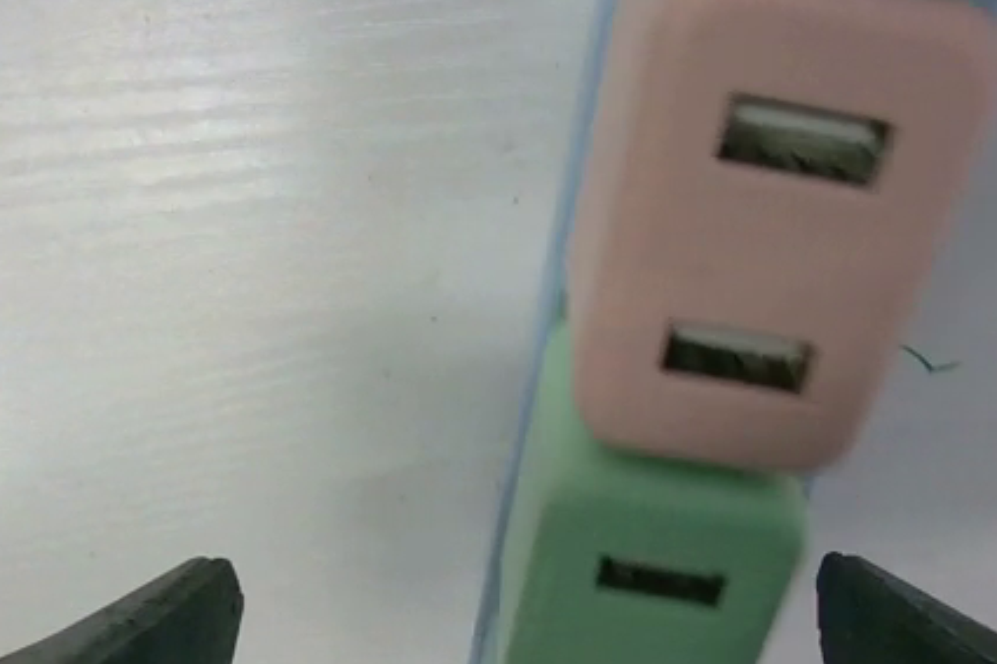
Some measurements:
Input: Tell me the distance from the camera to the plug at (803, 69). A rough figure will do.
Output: 7 cm
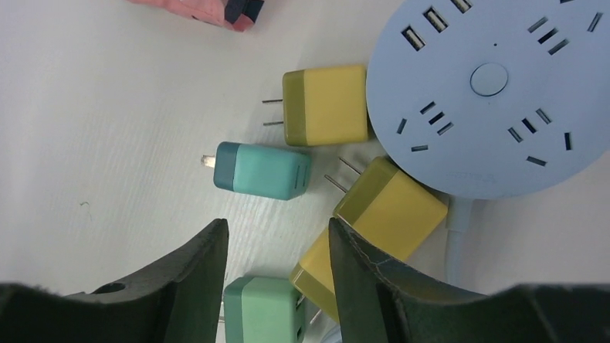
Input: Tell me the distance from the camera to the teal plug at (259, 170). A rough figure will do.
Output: 17 cm
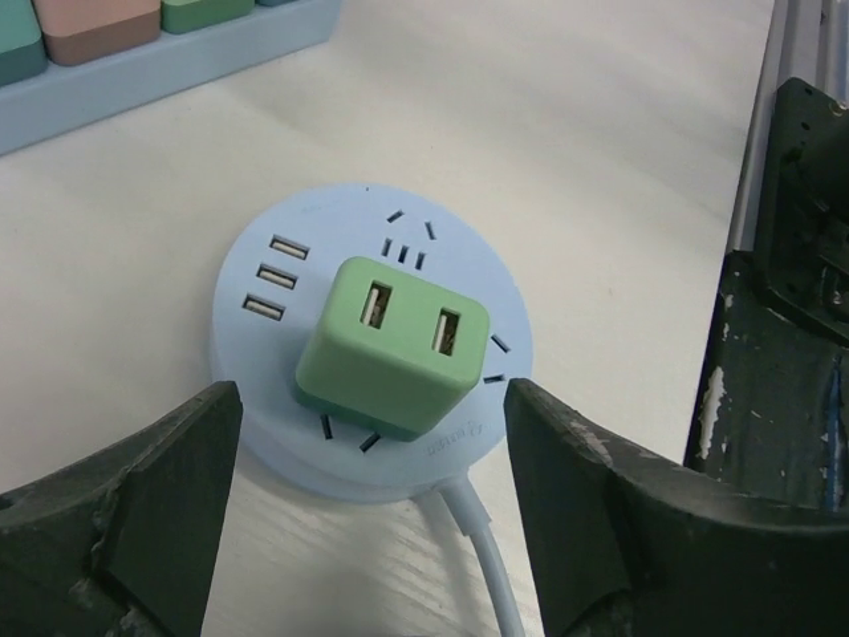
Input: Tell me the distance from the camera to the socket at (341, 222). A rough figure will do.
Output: 20 cm
